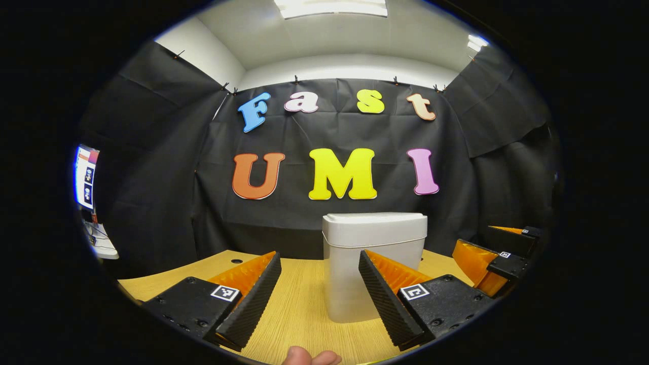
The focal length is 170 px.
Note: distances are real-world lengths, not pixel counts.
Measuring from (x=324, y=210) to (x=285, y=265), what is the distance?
1.144 feet

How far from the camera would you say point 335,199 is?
2.605ft

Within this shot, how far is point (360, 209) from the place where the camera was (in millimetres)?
784

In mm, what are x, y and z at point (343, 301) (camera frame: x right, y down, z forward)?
(38, 246, 228)

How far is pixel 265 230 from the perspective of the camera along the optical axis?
29.05 inches

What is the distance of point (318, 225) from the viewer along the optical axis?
751mm

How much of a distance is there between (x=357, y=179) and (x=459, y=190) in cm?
64.6

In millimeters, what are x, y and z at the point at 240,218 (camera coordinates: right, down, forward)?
(-426, 189, 749)

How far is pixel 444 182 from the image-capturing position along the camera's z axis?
748mm

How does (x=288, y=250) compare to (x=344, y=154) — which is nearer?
(x=288, y=250)

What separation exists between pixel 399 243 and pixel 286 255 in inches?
25.54

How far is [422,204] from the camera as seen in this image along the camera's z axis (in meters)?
0.747

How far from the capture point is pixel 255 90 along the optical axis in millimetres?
934

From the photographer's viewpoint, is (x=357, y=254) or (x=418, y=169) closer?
(x=357, y=254)

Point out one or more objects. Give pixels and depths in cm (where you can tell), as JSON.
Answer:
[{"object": "wooden desktop", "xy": [304, 309]}, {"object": "black cloth wall", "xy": [152, 203]}, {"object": "garbage bin", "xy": [348, 279], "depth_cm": 23.0}]

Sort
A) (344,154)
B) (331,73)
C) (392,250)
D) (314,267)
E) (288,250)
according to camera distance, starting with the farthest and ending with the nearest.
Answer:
(331,73) > (344,154) > (288,250) > (314,267) > (392,250)

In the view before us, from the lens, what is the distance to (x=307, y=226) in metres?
0.749

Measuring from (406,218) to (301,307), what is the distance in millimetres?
358
